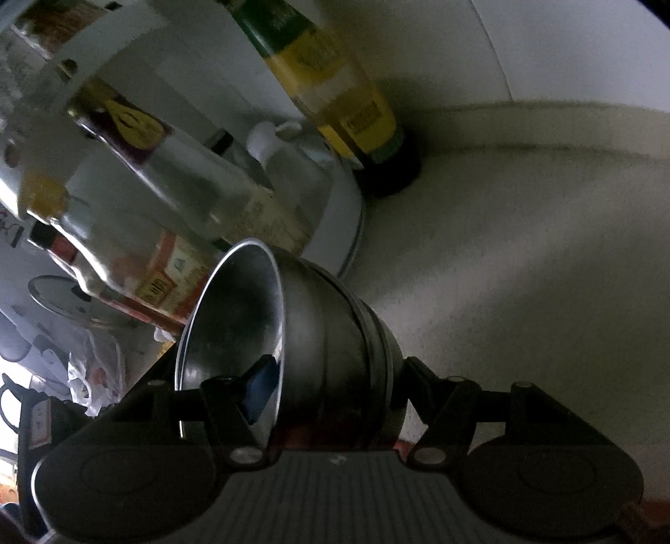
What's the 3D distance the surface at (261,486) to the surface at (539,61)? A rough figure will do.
Approximately 30cm.
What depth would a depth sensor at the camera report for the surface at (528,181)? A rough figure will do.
Approximately 22cm.
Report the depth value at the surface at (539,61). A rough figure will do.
Approximately 16cm.
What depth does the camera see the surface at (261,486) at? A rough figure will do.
Approximately 5cm.
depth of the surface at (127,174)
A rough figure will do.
Approximately 20cm.
